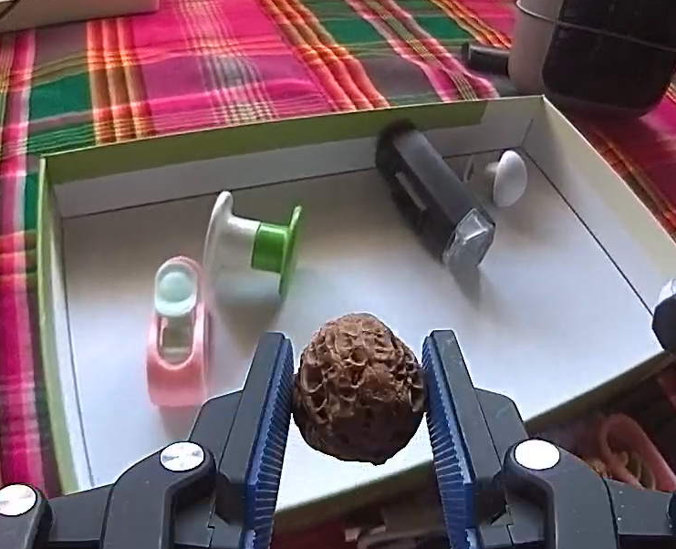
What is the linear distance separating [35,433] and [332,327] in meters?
0.12

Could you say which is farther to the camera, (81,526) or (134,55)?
(134,55)

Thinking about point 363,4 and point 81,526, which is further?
point 363,4

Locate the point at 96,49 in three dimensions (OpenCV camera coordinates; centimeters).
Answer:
(-14.9, -13.2, 29.9)

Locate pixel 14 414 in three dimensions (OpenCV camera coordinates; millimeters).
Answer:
(-109, 50, 165)

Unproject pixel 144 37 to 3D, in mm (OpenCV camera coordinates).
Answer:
(-123, -145, 315)

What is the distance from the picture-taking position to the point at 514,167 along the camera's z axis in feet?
0.80

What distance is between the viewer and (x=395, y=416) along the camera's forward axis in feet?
0.35

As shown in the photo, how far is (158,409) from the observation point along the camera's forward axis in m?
0.17

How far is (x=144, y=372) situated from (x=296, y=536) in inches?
2.92

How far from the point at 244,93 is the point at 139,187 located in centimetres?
10.0

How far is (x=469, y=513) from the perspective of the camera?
0.07 metres

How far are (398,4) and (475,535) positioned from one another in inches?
16.16

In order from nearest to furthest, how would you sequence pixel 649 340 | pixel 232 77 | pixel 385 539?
pixel 385 539 → pixel 649 340 → pixel 232 77

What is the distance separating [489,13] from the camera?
1.368 feet

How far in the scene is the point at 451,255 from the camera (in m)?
0.22

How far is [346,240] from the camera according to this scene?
0.23m

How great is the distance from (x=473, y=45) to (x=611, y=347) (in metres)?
0.23

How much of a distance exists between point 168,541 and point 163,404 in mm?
107

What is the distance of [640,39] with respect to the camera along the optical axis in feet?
0.91

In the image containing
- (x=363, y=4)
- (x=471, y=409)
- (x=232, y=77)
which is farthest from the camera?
(x=363, y=4)

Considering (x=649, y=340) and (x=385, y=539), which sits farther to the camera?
(x=649, y=340)

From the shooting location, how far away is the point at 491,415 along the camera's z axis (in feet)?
0.30
